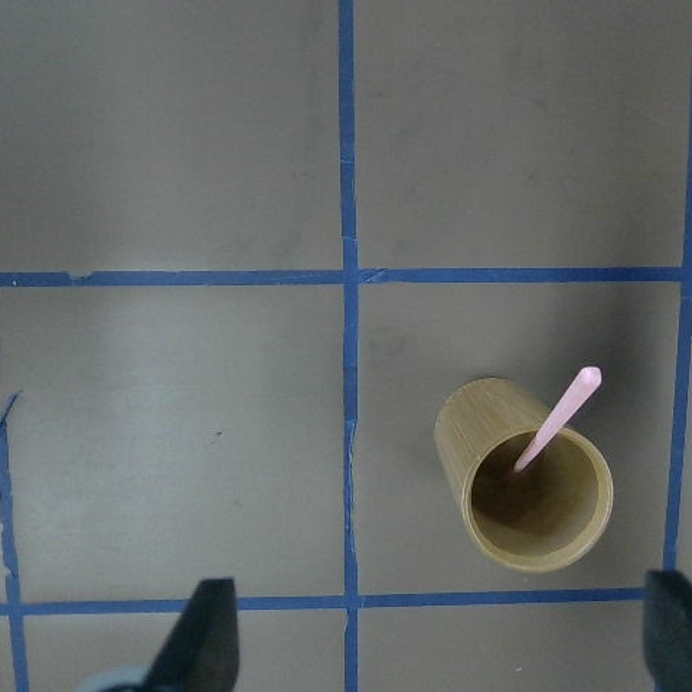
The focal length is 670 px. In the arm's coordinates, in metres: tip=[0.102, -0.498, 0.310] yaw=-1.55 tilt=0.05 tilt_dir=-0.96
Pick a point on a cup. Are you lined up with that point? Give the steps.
Cup: pixel (532, 519)
Spot straight below the gripper: (386, 392)
Gap right in the image ≈ 0.085 m
Gap up in the image ≈ -0.069 m
Image right, in the arm's axes = (cos(yaw), sin(yaw)) = (cos(-1.55), sin(-1.55)) = (0.021, -1.000)
Image up, in the arm's axes = (-sin(yaw), cos(yaw)) = (1.000, 0.021)
Move = gap right × image right + gap up × image up = 0.085 × (0.021, -1.000) + (-0.069) × (1.000, 0.021) = (-0.067, -0.086) m
New position = tip + move = (0.102, -0.498) + (-0.067, -0.086) = (0.035, -0.584) m
Distance to move = √((-0.067)² + (-0.086)²) = 0.109 m
Lined up (within 0.02 m)? 0.109 ≥ 0.02, so no
